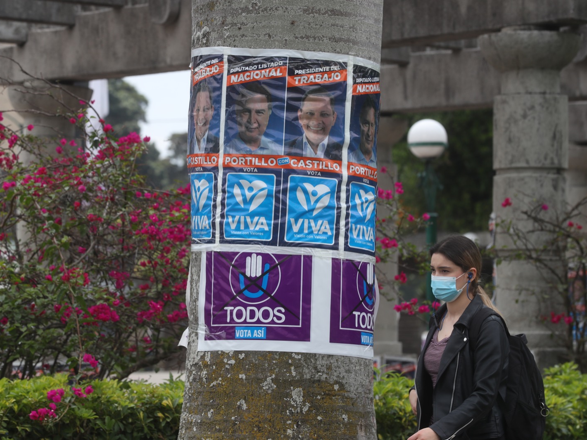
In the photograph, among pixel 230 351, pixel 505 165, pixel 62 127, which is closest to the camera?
pixel 230 351

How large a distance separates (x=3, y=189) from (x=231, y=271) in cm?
668

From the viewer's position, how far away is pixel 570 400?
14579 mm

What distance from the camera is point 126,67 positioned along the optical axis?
91.1 ft

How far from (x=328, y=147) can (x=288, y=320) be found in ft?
2.77

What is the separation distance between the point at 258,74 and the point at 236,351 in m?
1.29

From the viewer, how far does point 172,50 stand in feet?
86.6

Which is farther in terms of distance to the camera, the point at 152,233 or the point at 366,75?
the point at 152,233

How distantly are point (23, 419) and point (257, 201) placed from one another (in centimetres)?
351

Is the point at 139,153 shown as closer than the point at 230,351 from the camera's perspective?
No

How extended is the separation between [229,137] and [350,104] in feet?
2.03

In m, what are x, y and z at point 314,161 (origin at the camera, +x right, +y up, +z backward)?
(0.09, 0.27, -9.02)

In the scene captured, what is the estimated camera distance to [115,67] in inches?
1099

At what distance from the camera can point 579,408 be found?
14383 mm

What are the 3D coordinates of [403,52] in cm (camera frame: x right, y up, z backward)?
(178, 272, -3175)

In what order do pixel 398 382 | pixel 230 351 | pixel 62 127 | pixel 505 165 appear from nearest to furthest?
pixel 230 351 < pixel 398 382 < pixel 505 165 < pixel 62 127

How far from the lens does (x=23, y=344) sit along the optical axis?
14.2 metres

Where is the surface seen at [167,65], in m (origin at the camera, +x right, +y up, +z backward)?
(-1.71, 2.10, -26.70)

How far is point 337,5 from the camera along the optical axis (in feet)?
29.7

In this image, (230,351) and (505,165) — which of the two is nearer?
(230,351)

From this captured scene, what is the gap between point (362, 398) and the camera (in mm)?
9055

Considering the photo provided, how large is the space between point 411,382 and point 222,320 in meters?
6.05

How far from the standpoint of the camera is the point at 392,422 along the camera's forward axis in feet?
43.7
